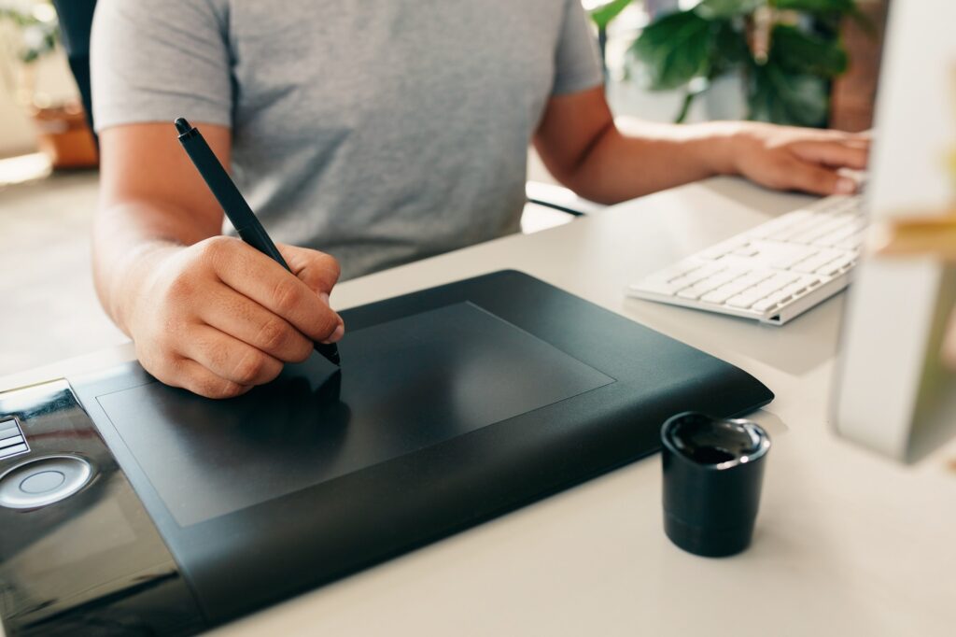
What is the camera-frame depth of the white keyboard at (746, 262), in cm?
69.8
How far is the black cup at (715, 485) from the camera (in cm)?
38.3
